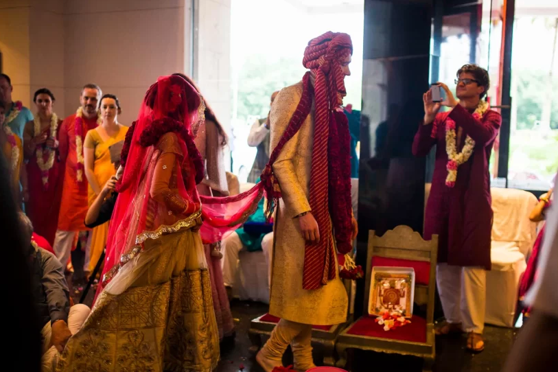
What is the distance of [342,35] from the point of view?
3.06m

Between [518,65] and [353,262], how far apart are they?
359cm

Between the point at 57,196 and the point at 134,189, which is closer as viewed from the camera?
the point at 134,189

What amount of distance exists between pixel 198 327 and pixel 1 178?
8.11 ft

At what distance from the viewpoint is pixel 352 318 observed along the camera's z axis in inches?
162

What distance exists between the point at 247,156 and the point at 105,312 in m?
3.75

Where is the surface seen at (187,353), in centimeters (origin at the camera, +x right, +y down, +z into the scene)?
(-48, 88, 306)

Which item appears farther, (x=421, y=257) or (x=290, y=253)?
(x=421, y=257)

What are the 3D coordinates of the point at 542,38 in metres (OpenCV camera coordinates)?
(2.56, -1.43, 5.89)

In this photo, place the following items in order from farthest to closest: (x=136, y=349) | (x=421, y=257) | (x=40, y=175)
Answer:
(x=40, y=175)
(x=421, y=257)
(x=136, y=349)

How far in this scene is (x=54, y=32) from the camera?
23.3 ft

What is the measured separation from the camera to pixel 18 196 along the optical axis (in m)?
0.75

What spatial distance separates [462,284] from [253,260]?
5.58 feet

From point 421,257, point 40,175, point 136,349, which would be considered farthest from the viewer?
point 40,175

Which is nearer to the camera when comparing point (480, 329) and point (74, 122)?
point (480, 329)

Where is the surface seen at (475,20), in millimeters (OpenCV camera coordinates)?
(1421, -1196, 4360)

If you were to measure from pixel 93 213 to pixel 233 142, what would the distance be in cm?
328

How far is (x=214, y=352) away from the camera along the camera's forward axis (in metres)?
3.12

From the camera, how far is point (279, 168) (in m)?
2.97

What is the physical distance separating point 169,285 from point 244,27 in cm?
415

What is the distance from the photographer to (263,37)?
631cm

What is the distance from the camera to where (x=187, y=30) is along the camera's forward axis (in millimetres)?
6635

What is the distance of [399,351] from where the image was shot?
11.2 feet
